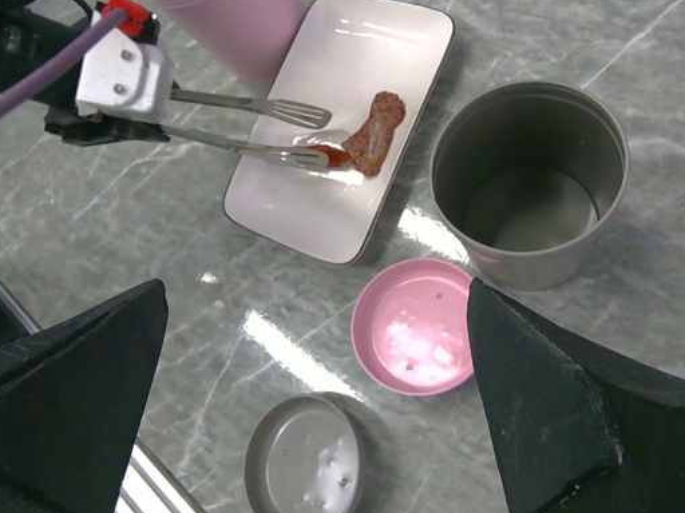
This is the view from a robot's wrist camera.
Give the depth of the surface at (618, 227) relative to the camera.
41.1 cm

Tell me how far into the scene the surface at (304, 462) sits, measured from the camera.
45.8 cm

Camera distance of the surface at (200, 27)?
45.8 cm

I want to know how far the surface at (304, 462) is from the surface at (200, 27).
39.4 cm

